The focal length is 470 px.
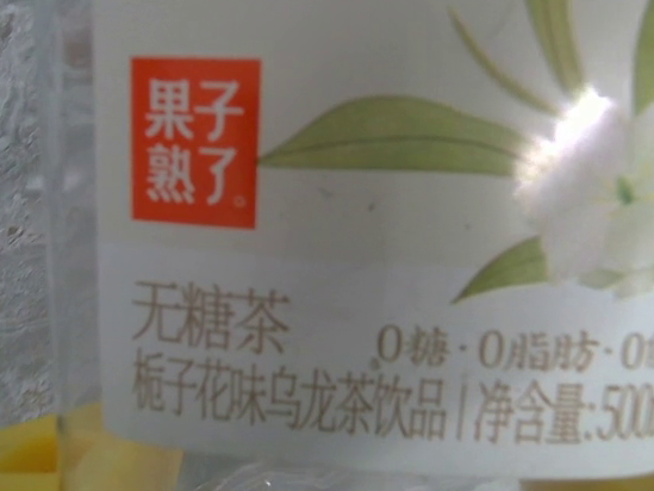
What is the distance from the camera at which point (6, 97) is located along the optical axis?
10.63 inches

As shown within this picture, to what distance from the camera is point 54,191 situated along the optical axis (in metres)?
0.25

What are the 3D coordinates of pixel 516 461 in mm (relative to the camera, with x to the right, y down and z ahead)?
(22, 25, 54)

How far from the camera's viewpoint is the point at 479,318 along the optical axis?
52mm

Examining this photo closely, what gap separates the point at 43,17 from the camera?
287 millimetres

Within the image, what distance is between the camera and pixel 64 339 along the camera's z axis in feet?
0.74

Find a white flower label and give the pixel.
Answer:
(404, 184)

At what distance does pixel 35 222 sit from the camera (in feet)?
0.80

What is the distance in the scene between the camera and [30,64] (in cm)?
27.6

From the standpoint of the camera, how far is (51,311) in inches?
8.99
